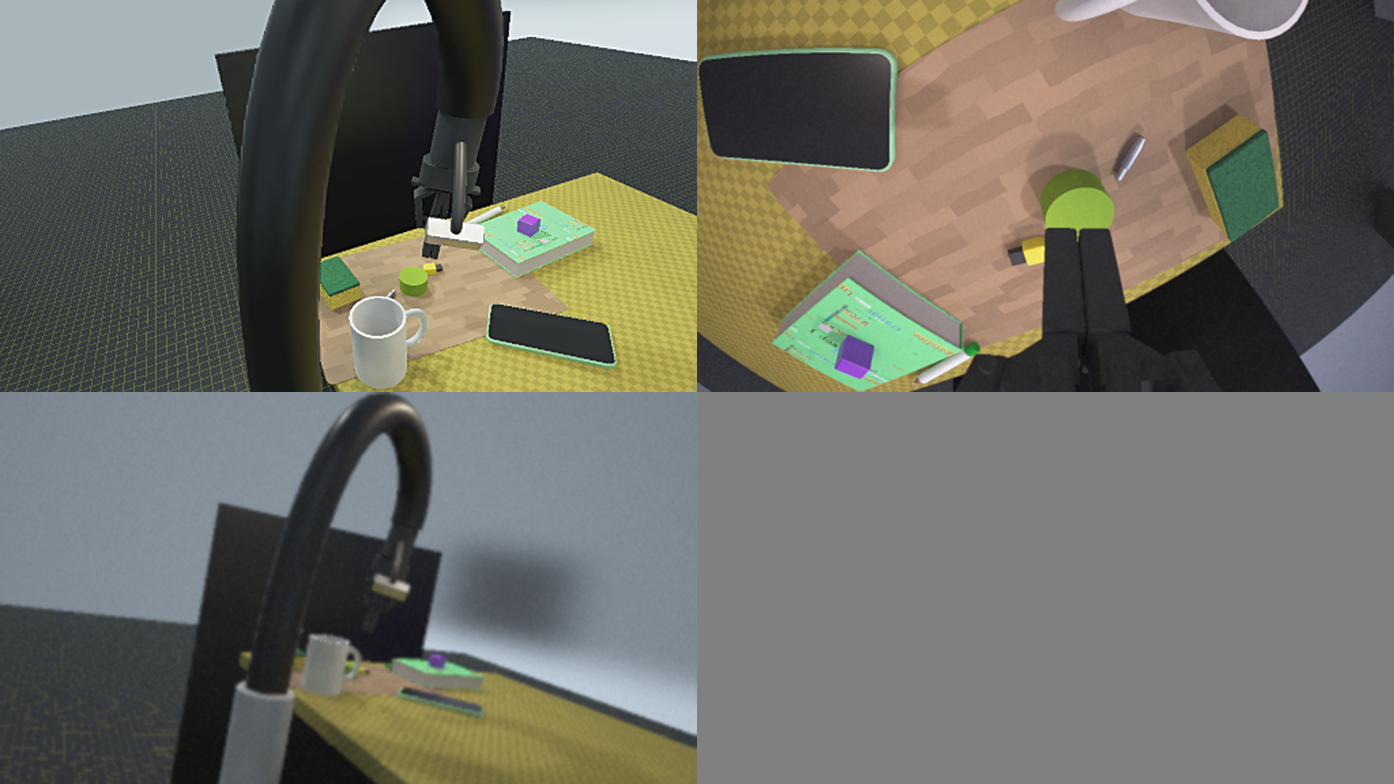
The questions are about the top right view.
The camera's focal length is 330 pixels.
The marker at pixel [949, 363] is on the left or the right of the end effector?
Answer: Pretty sure it's left.
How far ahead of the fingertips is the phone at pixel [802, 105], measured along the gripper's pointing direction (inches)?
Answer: Approx. 2.9 inches.
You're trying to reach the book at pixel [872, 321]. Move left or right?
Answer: Left, judging by the image.
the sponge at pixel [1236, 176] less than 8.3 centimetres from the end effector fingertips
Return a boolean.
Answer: False
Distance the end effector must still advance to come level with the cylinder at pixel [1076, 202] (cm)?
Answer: 8.7 centimetres.
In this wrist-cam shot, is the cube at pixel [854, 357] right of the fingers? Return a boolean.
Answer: False
